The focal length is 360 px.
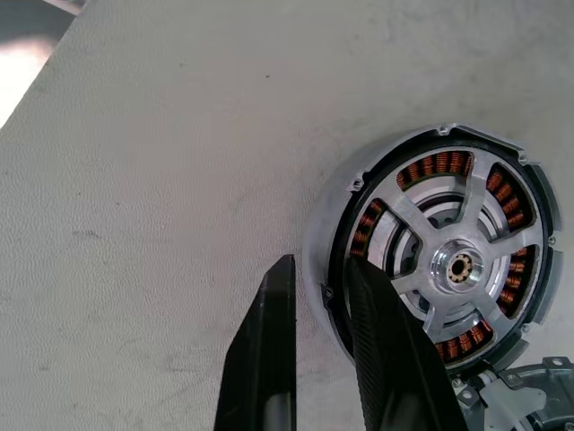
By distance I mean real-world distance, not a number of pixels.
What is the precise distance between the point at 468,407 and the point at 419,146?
0.081m

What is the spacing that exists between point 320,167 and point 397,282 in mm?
49

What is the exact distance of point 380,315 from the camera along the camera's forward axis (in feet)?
0.243

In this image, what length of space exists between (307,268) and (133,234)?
0.194ft

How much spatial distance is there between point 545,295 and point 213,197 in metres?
0.118

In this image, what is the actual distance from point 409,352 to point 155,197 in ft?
0.285

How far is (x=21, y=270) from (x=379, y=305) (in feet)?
0.344

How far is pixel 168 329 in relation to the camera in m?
0.120

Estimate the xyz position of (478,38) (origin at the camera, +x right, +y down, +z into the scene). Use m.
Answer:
(0.082, -0.074, 0.146)

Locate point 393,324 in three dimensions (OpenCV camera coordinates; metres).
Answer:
(0.023, 0.022, 0.072)

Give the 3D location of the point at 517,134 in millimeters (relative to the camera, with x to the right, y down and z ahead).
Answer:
(104, -36, 155)

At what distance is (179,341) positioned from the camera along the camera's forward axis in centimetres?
12.2

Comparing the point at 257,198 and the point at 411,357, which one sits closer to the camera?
the point at 411,357

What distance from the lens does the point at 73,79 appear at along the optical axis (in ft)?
0.344

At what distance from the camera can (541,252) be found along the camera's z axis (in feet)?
0.372

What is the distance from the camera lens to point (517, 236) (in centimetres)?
11.1

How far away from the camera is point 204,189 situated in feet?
0.389

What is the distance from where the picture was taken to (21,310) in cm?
10.8

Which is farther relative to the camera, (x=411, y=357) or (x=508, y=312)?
(x=508, y=312)

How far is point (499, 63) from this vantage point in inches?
5.90

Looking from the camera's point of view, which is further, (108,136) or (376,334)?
(108,136)
